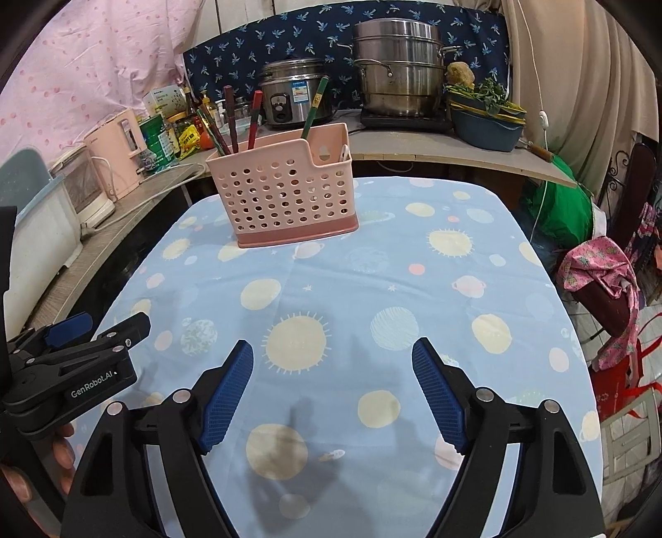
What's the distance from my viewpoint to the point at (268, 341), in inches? I'd estimate 9.8 inches.
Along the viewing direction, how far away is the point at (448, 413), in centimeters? The depth is 6.7 centimeters.
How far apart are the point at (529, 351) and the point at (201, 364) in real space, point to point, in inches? Close to 13.4 inches.
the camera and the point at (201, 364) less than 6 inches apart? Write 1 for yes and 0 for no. 0
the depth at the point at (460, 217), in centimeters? I'd say 36.0 centimeters.
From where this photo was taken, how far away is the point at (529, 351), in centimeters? 19.4 centimeters or so.
